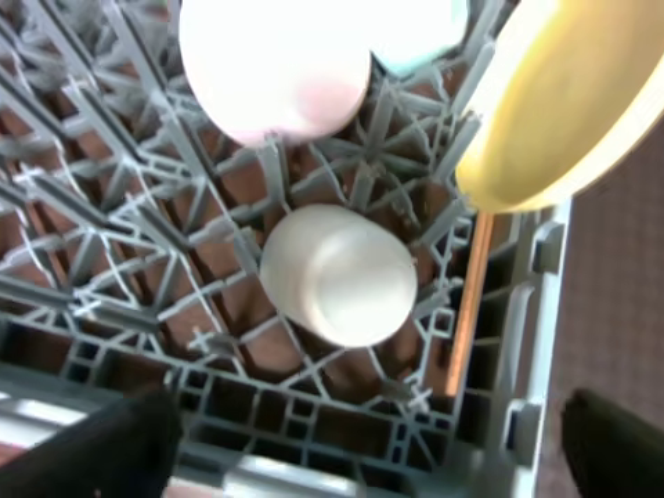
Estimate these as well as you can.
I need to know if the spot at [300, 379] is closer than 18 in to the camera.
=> yes
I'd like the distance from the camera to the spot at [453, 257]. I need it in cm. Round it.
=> around 31 cm
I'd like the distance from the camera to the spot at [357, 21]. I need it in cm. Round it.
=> around 26 cm
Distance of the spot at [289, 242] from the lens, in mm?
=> around 236 mm
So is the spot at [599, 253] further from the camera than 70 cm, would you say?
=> no
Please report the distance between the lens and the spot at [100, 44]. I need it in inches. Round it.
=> around 13 in
